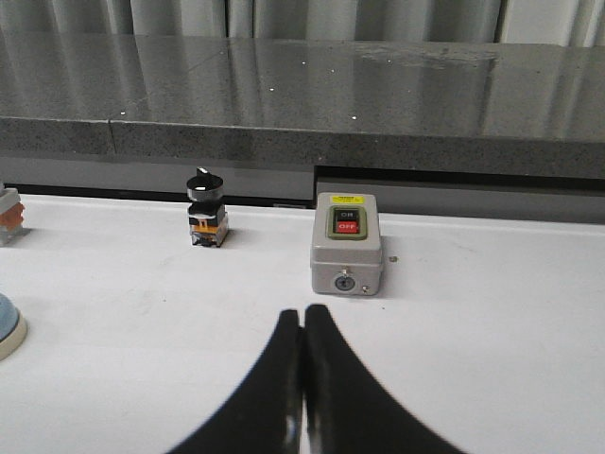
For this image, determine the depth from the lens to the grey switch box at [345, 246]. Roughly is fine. That's 37 centimetres.
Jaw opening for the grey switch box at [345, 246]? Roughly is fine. 5 centimetres
